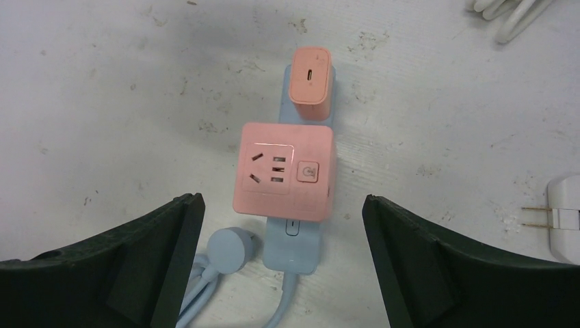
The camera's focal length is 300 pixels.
If the next step is backing off from the loose white plug at (564, 215), which way, right or left in the camera image, should the gripper head?
left
Which side of the loose white plug at (564, 215) would I tap, left or right as seen in the image, to move it farther from the pink cube socket adapter at (284, 179)?
left
If the items were numbered upward starting from the bottom of the picture, which of the loose white plug at (564, 215) or the small pink plug at (311, 83) gets the larger number?
the small pink plug
